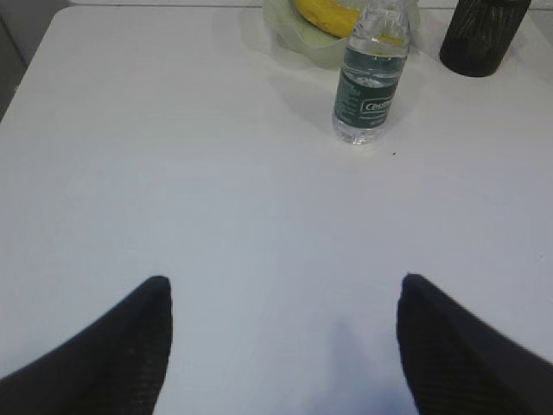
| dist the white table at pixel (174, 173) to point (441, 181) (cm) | 27.9 |
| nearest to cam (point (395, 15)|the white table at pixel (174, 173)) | point (395, 15) |
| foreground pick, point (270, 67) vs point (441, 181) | point (441, 181) |
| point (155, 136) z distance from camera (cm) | 47.4 |
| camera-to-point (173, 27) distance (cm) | 61.0 |
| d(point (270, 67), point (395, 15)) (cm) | 21.8 |
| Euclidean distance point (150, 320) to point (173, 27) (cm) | 58.5 |
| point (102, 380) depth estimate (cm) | 7.8 |
